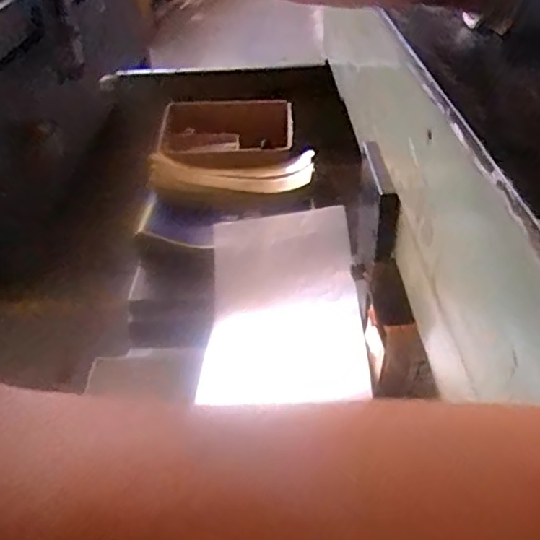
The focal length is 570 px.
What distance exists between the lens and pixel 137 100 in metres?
1.329

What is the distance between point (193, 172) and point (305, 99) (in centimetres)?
32.8

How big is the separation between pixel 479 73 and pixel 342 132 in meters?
0.649

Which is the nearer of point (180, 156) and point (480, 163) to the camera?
point (480, 163)

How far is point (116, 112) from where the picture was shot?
136.4 centimetres

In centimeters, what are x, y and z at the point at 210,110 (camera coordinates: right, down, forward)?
(-12.6, -33.7, 120.4)

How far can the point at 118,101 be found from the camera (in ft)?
4.430

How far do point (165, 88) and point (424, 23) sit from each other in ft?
2.799

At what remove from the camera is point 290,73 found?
1.226m

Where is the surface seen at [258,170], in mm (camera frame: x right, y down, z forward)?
(-21, -172, 992)

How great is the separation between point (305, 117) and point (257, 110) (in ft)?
0.338

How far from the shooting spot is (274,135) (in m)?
1.161

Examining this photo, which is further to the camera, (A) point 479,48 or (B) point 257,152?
(B) point 257,152

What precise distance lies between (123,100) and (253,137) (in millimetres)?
368

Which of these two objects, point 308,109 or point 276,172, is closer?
point 276,172

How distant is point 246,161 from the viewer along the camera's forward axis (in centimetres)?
102.0

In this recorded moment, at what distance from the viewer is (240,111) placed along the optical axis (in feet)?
3.905

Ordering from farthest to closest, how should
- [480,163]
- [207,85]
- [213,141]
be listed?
[207,85] → [213,141] → [480,163]

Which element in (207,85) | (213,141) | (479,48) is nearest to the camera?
(479,48)

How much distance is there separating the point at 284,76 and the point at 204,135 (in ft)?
0.799

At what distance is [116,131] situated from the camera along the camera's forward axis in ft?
4.514

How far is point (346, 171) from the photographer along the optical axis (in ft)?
3.994

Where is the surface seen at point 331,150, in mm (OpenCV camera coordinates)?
(129, -251, 1198)
